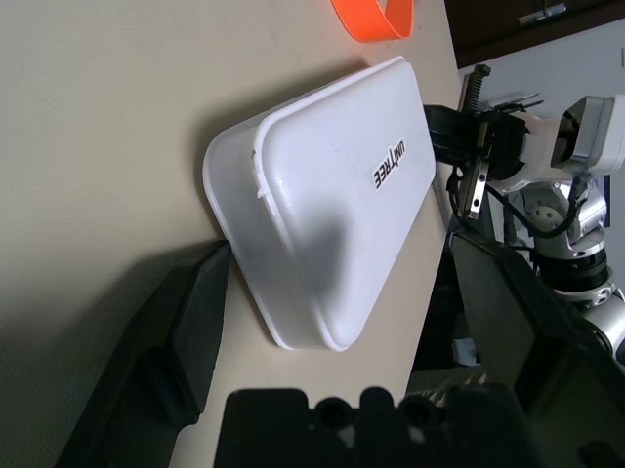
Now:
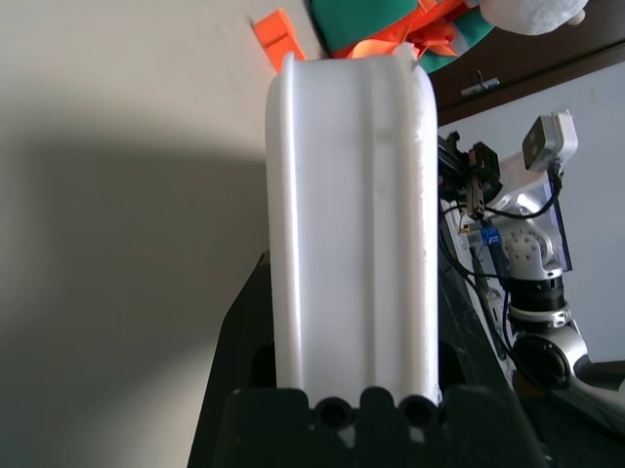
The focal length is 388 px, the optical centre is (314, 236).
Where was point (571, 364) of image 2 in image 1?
[613, 344]
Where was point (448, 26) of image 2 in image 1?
out of view
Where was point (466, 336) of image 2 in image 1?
on the gripper
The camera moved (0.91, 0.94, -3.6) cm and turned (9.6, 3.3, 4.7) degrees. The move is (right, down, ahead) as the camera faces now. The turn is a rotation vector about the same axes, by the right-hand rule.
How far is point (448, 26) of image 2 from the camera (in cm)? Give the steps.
In image 1: out of view, so can't triangulate
Estimated depth: about 41.8 cm
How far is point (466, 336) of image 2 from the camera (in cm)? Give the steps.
In image 1: it moves with the camera, so can't triangulate
Estimated depth: about 8.1 cm
